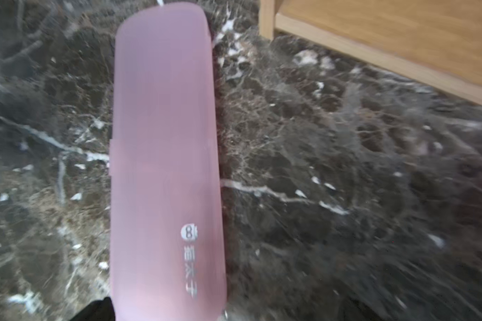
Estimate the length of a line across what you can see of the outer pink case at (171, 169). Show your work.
Actual span ≈ 7.8 cm
Opposite edges: (110, 173), (218, 167)
Apparent span = √((218 - 110)² + (173 - 167)²) = 108 px
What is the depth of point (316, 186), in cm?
15.7
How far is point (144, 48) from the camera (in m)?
0.18
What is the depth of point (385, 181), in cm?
14.9
